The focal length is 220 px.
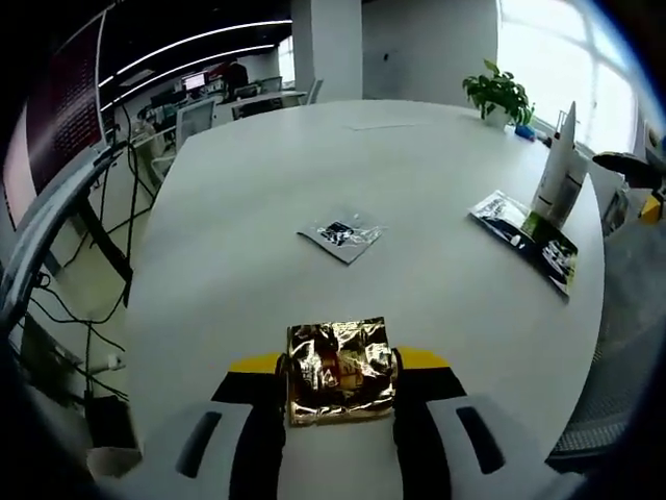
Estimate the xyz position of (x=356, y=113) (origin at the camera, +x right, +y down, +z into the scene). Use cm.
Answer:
(6.4, -46.6, 64.4)

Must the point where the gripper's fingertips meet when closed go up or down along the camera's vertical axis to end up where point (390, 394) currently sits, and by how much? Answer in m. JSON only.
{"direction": "down", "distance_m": 0.028}

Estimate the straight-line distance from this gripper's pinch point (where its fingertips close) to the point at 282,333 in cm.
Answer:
3.5

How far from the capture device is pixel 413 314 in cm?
14.1

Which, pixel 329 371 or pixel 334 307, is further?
pixel 334 307

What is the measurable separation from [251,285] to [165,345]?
0.295 feet

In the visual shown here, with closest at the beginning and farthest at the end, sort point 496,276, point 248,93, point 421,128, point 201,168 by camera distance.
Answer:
point 496,276 → point 201,168 → point 421,128 → point 248,93

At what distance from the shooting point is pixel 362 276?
166 mm

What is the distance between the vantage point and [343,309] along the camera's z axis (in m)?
0.146

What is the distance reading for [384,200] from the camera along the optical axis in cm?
23.8

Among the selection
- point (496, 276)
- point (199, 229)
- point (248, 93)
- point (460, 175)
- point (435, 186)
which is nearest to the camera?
point (496, 276)

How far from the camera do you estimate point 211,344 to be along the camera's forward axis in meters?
0.126

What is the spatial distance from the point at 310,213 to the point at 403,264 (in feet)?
0.357

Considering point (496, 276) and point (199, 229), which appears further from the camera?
point (199, 229)

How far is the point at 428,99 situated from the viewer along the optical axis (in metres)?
2.268

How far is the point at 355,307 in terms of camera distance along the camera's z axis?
0.482ft

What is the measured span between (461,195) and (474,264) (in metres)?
0.123

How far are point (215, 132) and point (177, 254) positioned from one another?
2.216 ft

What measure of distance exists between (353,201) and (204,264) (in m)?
0.167

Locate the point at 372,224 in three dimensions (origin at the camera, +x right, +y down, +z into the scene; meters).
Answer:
(0.033, -0.025, 0.209)

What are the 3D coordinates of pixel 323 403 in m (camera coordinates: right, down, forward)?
(-0.008, 0.083, 0.099)

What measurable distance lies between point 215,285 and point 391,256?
0.149 m

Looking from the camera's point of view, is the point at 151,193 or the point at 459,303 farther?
the point at 151,193

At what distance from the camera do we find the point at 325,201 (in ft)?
0.787

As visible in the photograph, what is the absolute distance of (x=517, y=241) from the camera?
0.182 m

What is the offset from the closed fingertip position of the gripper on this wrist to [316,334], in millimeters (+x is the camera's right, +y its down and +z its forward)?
(-10, 1, 3)

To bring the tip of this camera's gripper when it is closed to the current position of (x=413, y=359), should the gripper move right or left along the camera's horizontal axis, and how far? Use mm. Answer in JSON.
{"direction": "right", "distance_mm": 37}
